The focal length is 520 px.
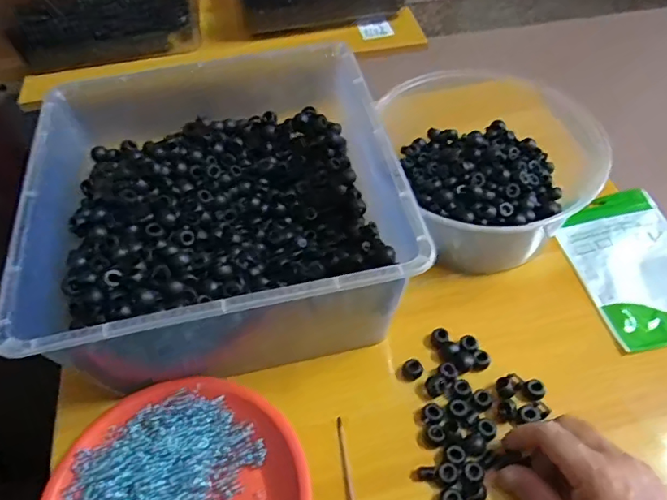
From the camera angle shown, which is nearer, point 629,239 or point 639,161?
point 629,239

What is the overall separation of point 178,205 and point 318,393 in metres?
0.21

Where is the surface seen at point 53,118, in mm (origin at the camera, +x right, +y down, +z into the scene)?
(-258, -122, 486)

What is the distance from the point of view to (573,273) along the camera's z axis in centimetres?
51.2

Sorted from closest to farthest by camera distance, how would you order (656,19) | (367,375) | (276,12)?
(367,375) < (276,12) < (656,19)

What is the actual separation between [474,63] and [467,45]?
0.06 m

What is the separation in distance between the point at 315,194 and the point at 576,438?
32.2cm

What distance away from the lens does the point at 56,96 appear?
0.50 metres

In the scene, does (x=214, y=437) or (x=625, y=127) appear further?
(x=625, y=127)

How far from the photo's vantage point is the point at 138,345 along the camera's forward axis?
44.4 centimetres

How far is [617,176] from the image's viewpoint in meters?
1.62

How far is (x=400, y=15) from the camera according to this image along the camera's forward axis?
80.0 cm

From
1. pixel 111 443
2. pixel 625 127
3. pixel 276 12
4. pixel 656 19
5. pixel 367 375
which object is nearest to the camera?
pixel 111 443

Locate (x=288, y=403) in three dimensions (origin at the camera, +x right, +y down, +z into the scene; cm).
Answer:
(-3.9, 13.4, 45.7)

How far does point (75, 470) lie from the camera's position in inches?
15.95

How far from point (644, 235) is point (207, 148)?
17.89 inches

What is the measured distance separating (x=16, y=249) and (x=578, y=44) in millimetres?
1540

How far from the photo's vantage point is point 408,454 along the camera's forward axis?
42.6 cm

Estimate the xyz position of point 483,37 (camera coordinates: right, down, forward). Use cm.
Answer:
(44.5, -62.8, 153.8)

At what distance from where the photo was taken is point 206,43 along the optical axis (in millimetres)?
767

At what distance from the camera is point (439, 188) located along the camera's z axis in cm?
52.2

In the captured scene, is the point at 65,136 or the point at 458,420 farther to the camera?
the point at 65,136

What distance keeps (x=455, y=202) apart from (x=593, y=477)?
10.50 inches
